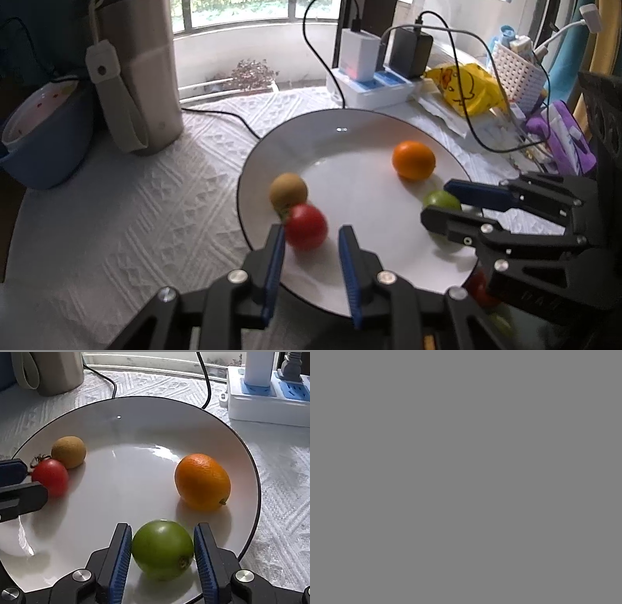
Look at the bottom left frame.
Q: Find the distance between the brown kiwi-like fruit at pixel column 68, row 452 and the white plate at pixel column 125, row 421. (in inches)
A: Best guess: 2.2in.
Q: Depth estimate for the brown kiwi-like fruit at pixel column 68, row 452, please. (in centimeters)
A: 17.5cm or so.
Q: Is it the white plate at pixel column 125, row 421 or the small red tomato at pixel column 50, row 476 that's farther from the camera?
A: The white plate, by depth.
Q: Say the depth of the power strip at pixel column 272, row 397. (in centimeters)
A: The power strip at pixel column 272, row 397 sits about 19.7cm away.
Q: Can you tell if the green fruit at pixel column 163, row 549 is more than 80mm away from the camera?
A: yes
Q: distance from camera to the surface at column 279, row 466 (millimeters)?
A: The surface at column 279, row 466 sits about 177mm away.
